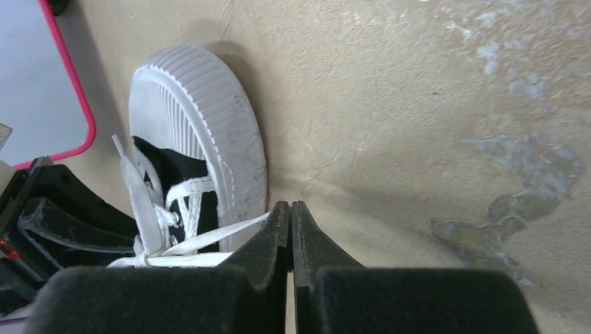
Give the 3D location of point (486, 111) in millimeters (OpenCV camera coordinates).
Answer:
(61, -18, 108)

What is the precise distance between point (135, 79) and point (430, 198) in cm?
15.1

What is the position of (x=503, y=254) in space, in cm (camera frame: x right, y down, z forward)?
(7.4, 3.1, 11.9)

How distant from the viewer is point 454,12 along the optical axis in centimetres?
10.6

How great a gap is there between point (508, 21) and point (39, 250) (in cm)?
26.1

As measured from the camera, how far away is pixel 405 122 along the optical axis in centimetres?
12.8

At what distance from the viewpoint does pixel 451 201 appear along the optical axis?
0.125 metres

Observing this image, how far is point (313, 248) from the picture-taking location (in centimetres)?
9.1

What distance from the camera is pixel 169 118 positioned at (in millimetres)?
158

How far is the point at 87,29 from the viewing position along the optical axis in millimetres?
290

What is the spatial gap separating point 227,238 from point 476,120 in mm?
129

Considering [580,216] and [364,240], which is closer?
[580,216]

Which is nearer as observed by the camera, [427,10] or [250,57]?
[427,10]

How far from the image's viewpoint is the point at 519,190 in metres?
0.109

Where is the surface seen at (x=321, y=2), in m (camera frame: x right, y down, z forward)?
(0.010, -0.065, 0.135)

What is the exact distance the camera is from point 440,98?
117mm

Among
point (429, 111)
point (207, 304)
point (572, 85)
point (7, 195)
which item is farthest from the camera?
point (7, 195)

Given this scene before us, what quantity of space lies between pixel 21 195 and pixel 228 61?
0.154m

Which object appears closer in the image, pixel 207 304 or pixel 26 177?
pixel 207 304

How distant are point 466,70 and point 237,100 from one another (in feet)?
0.327

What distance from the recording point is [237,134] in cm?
16.4

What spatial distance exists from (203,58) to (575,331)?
0.591 ft

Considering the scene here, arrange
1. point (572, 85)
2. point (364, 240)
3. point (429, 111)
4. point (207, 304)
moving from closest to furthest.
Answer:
point (207, 304) → point (572, 85) → point (429, 111) → point (364, 240)
